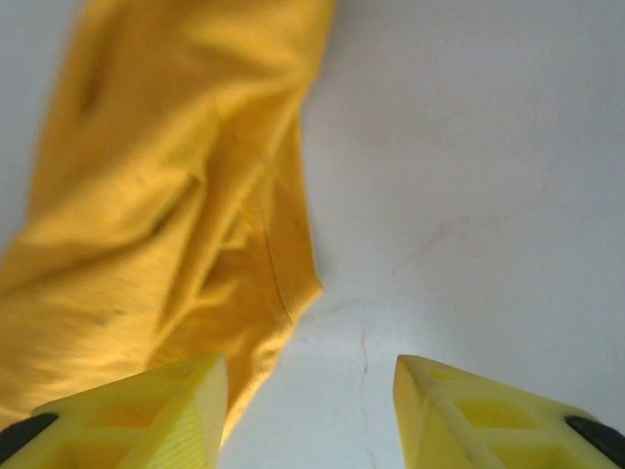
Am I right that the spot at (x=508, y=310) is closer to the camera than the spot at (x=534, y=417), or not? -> no
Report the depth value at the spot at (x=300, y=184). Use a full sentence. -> The z-distance from the camera to the spot at (x=300, y=184) is 6.7 inches.
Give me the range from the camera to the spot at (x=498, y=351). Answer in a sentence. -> The distance from the camera to the spot at (x=498, y=351) comes out to 7.3 inches.
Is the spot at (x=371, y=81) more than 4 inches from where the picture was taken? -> yes
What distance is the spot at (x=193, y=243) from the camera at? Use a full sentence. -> In this image, the depth of the spot at (x=193, y=243) is roughly 6.4 inches.
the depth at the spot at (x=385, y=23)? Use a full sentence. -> The range from the camera to the spot at (x=385, y=23) is 6.1 inches.
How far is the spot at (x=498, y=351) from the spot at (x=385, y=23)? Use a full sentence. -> The segment joining the spot at (x=498, y=351) and the spot at (x=385, y=23) has a length of 6.0 inches.
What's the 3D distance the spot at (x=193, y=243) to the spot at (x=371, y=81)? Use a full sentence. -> A straight line from the spot at (x=193, y=243) to the spot at (x=371, y=81) would be 3.9 inches long.
